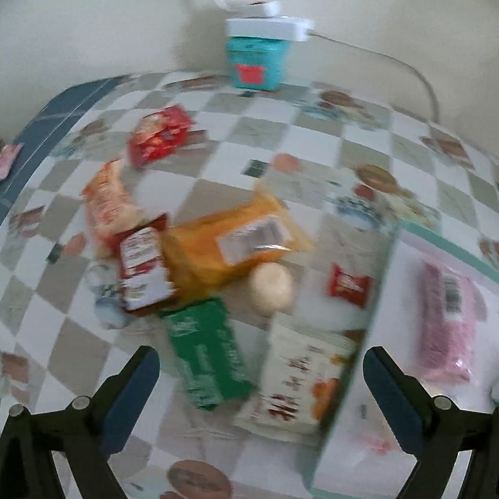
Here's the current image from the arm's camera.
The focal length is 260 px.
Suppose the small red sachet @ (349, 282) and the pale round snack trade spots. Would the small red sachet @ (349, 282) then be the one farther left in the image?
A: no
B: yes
B

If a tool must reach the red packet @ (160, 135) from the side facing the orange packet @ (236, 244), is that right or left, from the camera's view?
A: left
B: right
B

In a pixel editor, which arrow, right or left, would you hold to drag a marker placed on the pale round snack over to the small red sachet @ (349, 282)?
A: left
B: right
B

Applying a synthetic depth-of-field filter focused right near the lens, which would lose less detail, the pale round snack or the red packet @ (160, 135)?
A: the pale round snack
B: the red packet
A

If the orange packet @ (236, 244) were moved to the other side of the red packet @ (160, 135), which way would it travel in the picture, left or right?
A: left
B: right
A

